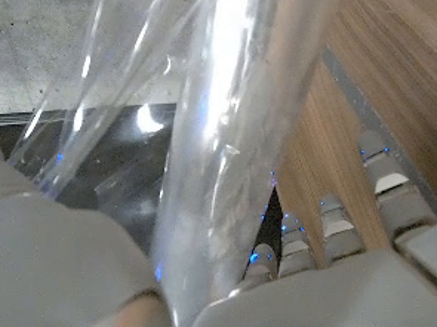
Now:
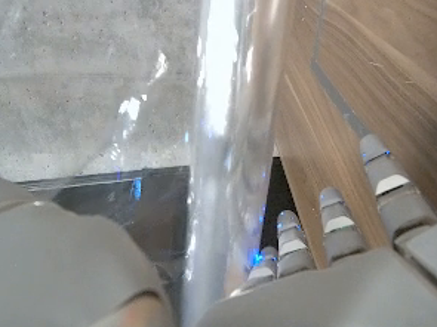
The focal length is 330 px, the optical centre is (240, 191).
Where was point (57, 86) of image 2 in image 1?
out of view
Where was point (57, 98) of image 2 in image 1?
out of view
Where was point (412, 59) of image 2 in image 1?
out of view
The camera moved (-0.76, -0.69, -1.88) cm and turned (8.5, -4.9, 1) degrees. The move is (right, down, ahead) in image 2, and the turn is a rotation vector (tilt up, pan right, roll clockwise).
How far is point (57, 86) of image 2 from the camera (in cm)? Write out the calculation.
In image 1: out of view, so can't triangulate
Depth by eye ≈ 72.8 cm
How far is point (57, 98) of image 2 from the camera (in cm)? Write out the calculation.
In image 1: out of view, so can't triangulate
Depth by eye ≈ 74.3 cm
